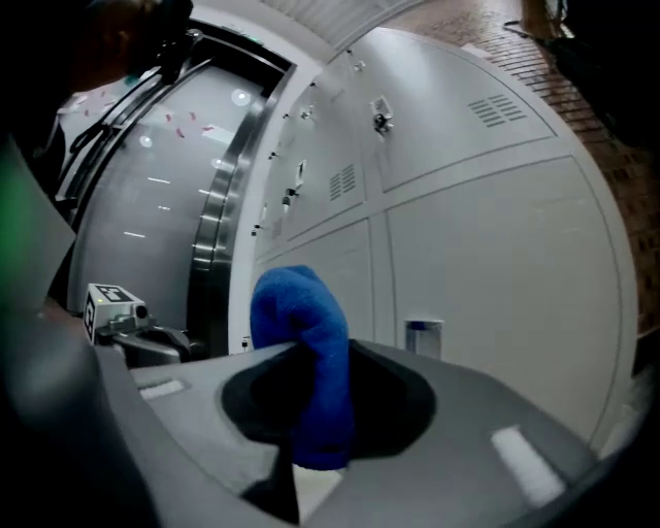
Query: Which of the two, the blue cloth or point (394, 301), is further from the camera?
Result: point (394, 301)
